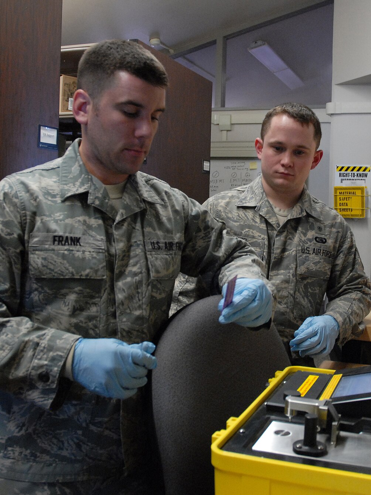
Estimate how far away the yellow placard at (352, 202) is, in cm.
437.5
